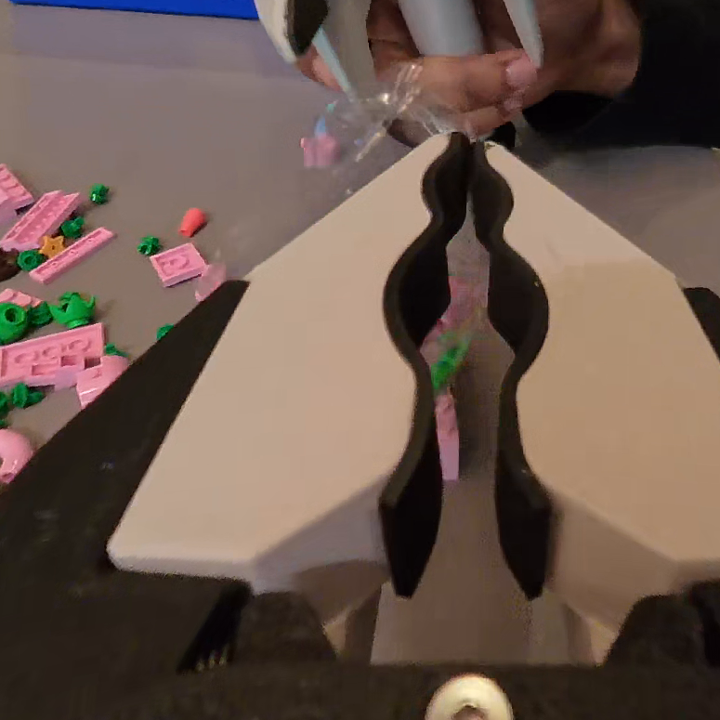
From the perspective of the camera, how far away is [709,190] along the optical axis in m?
0.309

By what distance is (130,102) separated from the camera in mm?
384

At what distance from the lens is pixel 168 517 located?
75mm

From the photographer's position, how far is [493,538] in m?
0.216

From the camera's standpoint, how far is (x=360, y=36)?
0.212 meters

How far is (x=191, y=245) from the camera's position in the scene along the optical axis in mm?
299

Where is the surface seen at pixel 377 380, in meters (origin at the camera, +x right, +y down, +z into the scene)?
(0.002, 0.001, 0.084)

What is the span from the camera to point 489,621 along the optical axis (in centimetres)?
20.2

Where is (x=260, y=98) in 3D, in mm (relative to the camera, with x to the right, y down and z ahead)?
(-50, -136, 380)

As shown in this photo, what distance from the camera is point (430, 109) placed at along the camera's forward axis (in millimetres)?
191

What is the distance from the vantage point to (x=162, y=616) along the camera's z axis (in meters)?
0.069

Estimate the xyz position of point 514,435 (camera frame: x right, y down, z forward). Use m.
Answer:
(0.016, 0.007, 0.079)
